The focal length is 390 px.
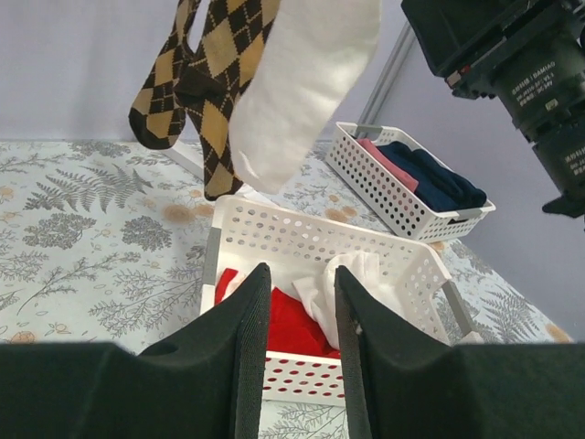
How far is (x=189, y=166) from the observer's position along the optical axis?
0.618m

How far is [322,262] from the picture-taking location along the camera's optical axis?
527mm

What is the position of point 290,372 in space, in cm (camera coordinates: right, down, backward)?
(-0.2, 13.2, -33.6)

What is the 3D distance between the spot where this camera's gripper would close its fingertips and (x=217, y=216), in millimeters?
288

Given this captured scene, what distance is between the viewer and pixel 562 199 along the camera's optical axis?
26.2 cm

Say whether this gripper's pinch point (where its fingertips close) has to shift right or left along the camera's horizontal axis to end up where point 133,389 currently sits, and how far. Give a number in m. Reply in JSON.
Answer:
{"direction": "left", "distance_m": 0.021}

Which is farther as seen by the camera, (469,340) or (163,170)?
(163,170)

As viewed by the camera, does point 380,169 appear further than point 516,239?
No

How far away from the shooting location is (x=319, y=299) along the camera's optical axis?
0.463 meters

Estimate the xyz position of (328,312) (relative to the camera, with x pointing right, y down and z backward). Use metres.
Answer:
(0.042, 0.106, -0.449)

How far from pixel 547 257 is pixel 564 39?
1.946 ft

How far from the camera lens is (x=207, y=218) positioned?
550mm

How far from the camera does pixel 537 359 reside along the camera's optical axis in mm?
33

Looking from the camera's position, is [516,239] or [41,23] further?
[516,239]

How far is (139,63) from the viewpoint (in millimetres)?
586

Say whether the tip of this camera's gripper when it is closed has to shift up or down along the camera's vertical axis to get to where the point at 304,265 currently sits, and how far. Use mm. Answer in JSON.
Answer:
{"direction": "down", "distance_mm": 41}

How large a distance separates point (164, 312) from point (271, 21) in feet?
0.979

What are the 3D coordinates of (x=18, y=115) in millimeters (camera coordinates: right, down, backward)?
(-367, -139, -540)

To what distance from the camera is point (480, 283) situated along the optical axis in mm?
661

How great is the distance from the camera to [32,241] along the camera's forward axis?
1.380 ft

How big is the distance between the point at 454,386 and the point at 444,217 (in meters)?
0.630

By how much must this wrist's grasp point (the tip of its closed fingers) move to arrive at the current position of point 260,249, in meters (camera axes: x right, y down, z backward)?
(-0.044, 0.018, -0.357)

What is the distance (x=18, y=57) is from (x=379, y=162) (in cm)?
54.8

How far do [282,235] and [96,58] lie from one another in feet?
1.169

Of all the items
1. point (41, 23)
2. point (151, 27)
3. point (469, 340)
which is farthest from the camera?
point (151, 27)

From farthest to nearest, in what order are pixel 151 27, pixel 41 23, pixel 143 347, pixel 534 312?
1. pixel 534 312
2. pixel 151 27
3. pixel 41 23
4. pixel 143 347

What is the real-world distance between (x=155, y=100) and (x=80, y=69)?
0.602 feet
